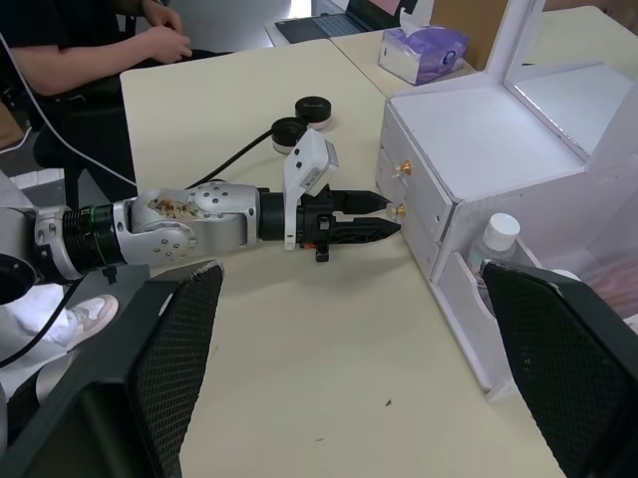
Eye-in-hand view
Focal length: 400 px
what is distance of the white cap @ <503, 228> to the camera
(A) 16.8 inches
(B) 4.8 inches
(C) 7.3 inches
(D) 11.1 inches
D

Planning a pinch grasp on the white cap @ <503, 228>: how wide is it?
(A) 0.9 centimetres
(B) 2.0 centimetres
B

